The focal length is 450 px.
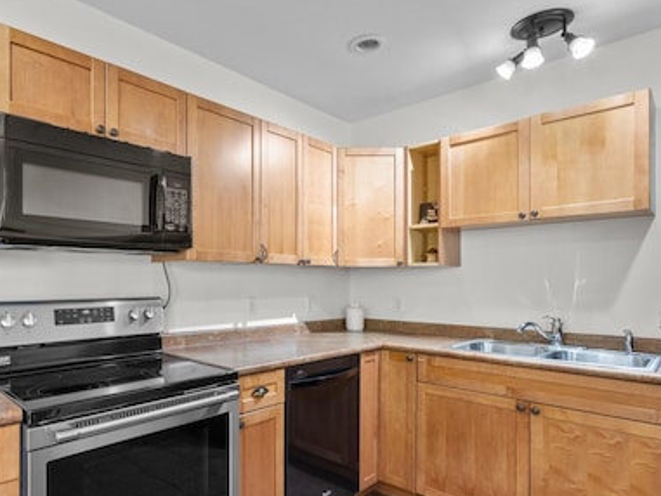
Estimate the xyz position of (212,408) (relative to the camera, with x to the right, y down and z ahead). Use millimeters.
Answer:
(-466, 627, 1673)

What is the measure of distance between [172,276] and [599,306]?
2354mm

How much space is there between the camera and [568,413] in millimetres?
2210

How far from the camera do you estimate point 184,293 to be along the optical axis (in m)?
2.43

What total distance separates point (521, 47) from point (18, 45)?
2.49 metres

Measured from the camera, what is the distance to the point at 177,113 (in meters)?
2.09

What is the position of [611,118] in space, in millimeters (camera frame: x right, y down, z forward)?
(1326, -617, 2517)

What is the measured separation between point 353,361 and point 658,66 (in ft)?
7.10

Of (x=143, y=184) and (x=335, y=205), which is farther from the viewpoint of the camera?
(x=335, y=205)

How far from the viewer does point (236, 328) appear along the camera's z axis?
273 cm

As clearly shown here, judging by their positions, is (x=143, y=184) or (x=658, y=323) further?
(x=658, y=323)

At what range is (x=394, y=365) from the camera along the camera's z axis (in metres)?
2.75

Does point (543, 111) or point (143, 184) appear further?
point (543, 111)

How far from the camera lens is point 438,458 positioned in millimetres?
2549

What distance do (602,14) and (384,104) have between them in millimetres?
1341

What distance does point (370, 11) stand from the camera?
2.30 m

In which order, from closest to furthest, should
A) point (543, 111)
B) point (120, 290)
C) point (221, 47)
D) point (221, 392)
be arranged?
1. point (221, 392)
2. point (120, 290)
3. point (221, 47)
4. point (543, 111)

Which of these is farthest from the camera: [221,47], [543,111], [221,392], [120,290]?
[543,111]

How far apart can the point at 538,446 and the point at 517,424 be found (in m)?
0.12

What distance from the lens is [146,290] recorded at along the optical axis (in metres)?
2.23

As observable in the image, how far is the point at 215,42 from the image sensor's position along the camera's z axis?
2.47 meters

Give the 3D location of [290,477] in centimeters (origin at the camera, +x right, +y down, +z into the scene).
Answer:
(-20, 111, 212)

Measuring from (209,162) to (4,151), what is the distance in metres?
0.97
